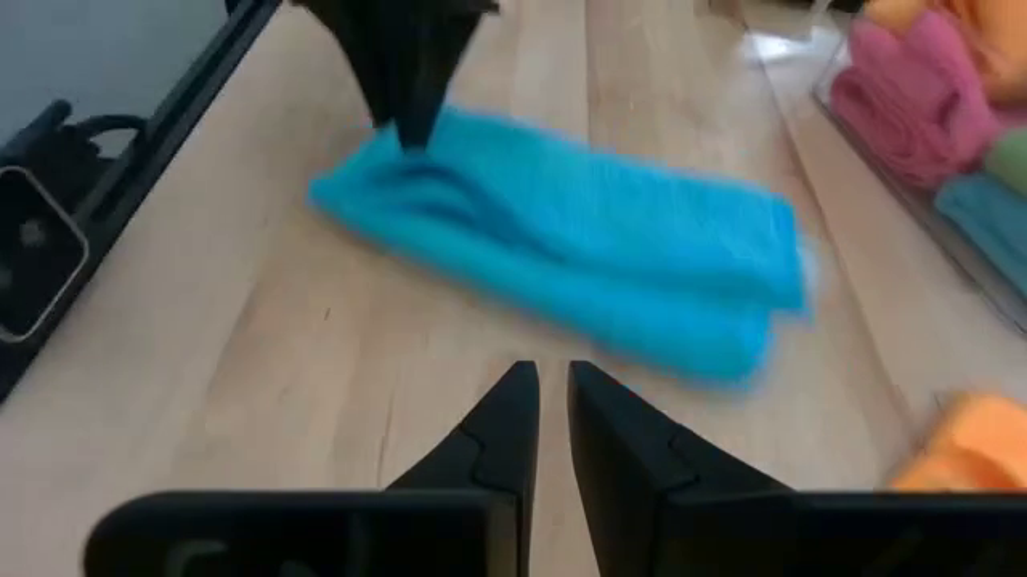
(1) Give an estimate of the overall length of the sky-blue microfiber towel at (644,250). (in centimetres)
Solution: 20.6 centimetres
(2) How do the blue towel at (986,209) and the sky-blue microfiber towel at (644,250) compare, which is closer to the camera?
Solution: The sky-blue microfiber towel
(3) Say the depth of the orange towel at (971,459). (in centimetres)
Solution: 20.0 centimetres
